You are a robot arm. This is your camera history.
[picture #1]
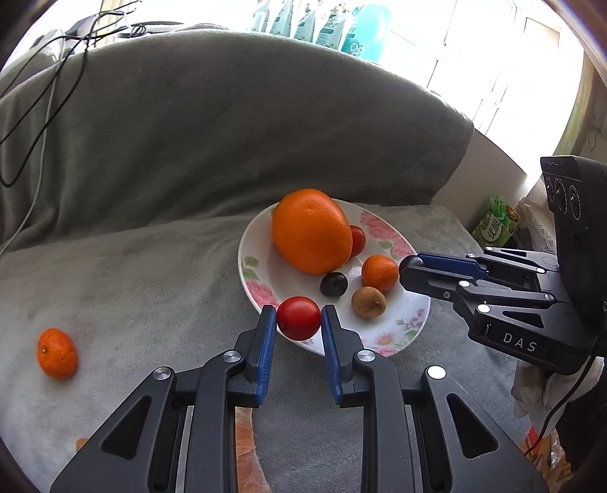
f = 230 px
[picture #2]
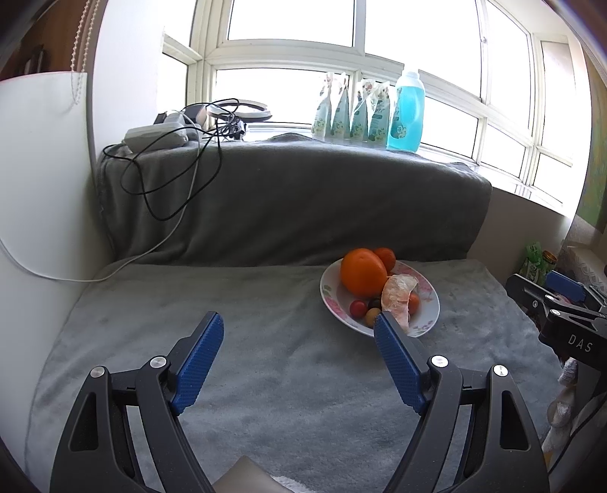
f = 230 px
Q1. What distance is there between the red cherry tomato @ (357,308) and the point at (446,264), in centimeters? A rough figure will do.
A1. Around 27 centimeters.

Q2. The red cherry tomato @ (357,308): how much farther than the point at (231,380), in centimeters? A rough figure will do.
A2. Around 8 centimeters.

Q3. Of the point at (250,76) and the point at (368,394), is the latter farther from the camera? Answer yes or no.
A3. No.

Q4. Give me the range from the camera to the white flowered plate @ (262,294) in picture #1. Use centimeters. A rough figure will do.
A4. Around 17 centimeters.

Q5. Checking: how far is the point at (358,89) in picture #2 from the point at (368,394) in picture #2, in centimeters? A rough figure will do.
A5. Around 82 centimeters.

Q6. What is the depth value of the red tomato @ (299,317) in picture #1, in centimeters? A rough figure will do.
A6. Around 12 centimeters.

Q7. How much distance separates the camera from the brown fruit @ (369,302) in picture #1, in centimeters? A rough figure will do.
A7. Around 18 centimeters.

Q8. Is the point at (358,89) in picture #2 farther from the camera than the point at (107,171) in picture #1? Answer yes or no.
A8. Yes.

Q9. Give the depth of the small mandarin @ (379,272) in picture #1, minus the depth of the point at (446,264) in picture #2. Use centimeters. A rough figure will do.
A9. -23 centimeters.

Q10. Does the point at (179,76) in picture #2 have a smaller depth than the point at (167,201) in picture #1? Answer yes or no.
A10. No.

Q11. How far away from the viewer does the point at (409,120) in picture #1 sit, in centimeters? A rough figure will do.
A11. Around 26 centimeters.

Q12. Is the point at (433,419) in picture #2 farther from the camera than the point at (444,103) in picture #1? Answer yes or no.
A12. No.

